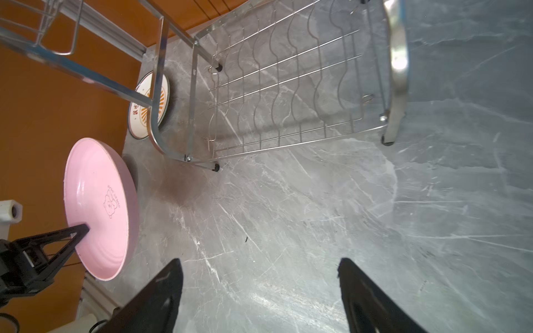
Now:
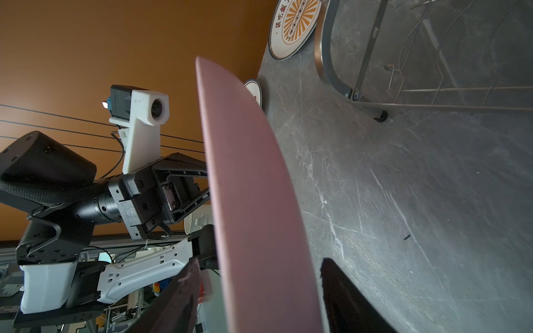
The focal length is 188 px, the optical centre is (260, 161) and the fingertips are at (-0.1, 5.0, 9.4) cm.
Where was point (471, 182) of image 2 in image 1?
[260, 192]
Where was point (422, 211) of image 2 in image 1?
[248, 218]
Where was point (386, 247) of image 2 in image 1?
[239, 254]
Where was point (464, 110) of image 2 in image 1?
[248, 154]
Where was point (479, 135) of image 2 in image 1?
[256, 167]
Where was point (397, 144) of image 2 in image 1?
[228, 182]
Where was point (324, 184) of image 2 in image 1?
[195, 228]
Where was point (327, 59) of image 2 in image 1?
[159, 139]
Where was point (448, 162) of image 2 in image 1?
[250, 185]
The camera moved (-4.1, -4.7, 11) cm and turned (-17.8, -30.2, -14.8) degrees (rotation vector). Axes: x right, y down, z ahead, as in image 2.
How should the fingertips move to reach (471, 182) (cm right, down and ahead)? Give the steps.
Match in image 1: (260, 192)
Lens distortion: small
Corrected for the turn = (260, 192) rotated by (17.8, 30.2, 14.8) degrees = (367, 146)
Shift in x = 367 − 471 = -104 px
Pixels from centre = 367 − 260 = 107 px
Depth = (focal length × move right − pixels from centre × move ahead) / shift = (188 × (-4.1) − 107 × 11) / (-104) = (-770.8 − 1177) / (-104) = -1947.8 / (-104) = 18.7 cm
Right of the camera ≈ 21.2 cm
Down from the camera ≈ 2.0 cm
From the fingertips = (right, down, depth) − fingertips = (21.2, 2.0, 18.7) − (-0.1, 5.0, 9.4) = (21.3, -3.0, 9.3) cm
Between the fingers? no
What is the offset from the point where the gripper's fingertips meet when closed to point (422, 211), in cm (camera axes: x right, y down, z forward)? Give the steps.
Match in image 1: (248, 218)
Lens distortion: small
Corrected for the turn = (248, 218) rotated by (17.8, 30.2, 14.8) degrees = (344, 168)
Shift in x = 344 − 422 = -78 px
Pixels from centre = 344 − 260 = 84 px
Depth = (focal length × move right − pixels from centre × move ahead) / shift = (188 × (-4.1) − 84 × 11) / (-78) = (-770.8 − 924) / (-78) = -1694.8 / (-78) = 21.7 cm
Right of the camera ≈ 18.8 cm
Down from the camera ≈ 5.5 cm
From the fingertips = (right, down, depth) − fingertips = (18.8, 5.5, 21.7) − (-0.1, 5.0, 9.4) = (18.9, 0.5, 12.3) cm
Between the fingers? no
